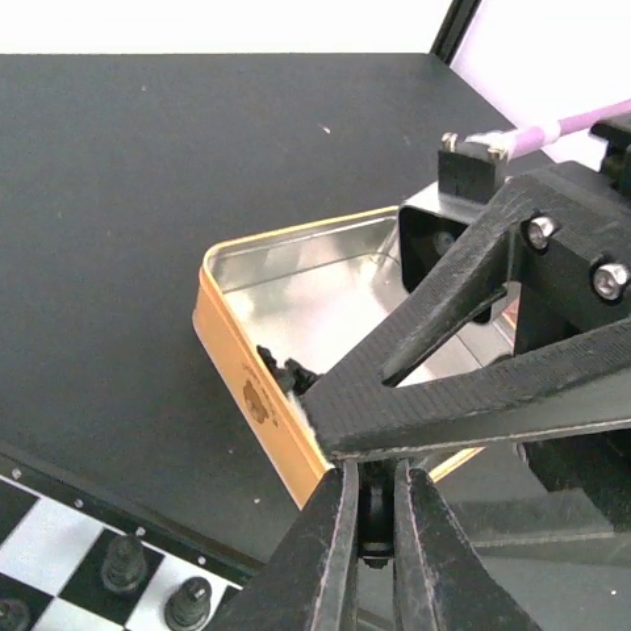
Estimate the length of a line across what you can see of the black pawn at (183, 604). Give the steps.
True span ≈ 1.8 cm
Edge pixels: (166, 604), (209, 604)
Span in pixels = 209 - 166 = 43 px
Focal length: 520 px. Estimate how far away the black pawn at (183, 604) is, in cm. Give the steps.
Depth = focal length · true span / span in pixels = 520 · 1.8 / 43 = 21.8 cm
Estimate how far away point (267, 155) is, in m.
0.48
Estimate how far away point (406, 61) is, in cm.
72.7
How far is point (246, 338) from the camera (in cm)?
27.9
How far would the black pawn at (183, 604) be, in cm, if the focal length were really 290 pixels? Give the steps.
Depth = focal length · true span / span in pixels = 290 · 1.8 / 43 = 12.1 cm
